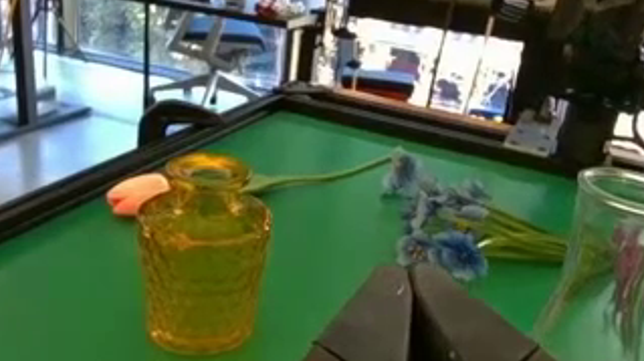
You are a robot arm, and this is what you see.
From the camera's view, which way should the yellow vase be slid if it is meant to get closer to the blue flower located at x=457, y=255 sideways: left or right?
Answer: Right.
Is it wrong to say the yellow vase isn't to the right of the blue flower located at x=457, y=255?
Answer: No.
